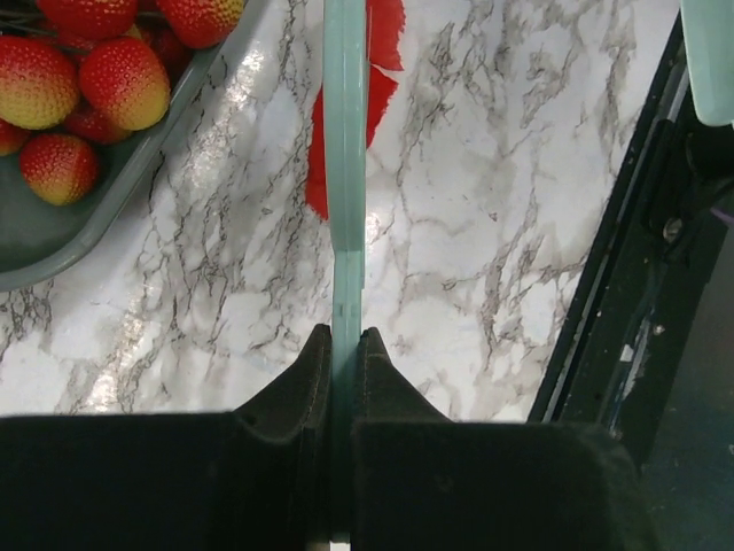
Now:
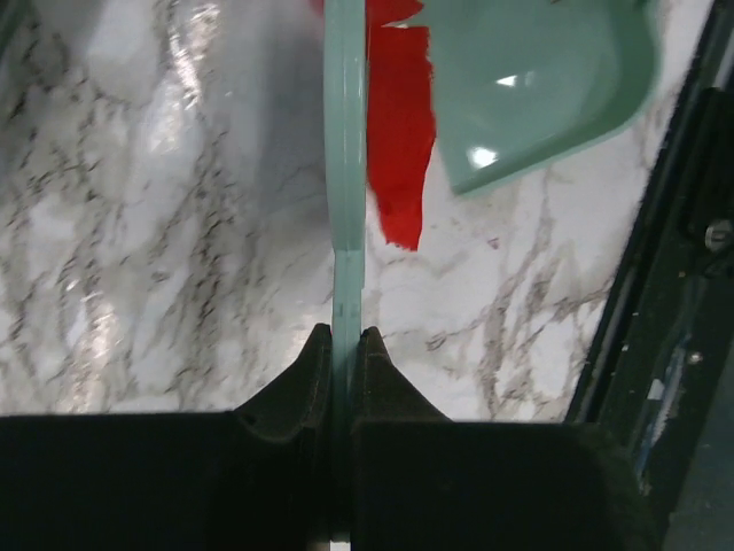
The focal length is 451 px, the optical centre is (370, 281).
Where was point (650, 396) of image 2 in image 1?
[622, 358]
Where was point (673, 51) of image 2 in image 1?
[632, 89]
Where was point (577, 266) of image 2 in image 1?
[558, 243]
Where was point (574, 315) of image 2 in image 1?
[556, 280]
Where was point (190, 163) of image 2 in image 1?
[292, 140]
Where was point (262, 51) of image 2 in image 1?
hidden
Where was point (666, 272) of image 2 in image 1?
[633, 257]
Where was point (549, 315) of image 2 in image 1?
[536, 277]
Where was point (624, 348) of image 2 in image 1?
[598, 314]
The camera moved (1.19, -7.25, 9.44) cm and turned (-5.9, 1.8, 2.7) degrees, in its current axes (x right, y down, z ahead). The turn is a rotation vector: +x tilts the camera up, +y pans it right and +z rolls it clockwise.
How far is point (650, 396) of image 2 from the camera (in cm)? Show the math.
Match in image 1: (622, 358)
Lens distortion: small
With the camera's turn undone = (622, 358) rotated by (5.9, -1.8, -2.7) degrees = (603, 299)
Shift in y = 299 − 396 = -97 px
Pixels from centre = 299 − 281 = 18 px
Depth = (focal length × move down − pixels from centre × move ahead) / shift = (451 × (-7.25) − 18 × 9.44) / (-97) = (-3269.75 − 169.92) / (-97) = -3439.67 / (-97) = 35.5 cm
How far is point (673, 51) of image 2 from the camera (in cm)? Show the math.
Match in image 1: (632, 89)
Lens distortion: small
With the camera's turn undone = (632, 89) rotated by (5.9, -1.8, -2.7) degrees = (616, 23)
Shift in x = 616 − 673 = -57 px
Pixels from centre = 616 − 370 = 246 px
Depth = (focal length × move right − pixels from centre × move ahead) / shift = (451 × 1.19 − 246 × 9.44) / (-57) = (536.69 − 2322.24) / (-57) = -1785.55 / (-57) = 31.3 cm
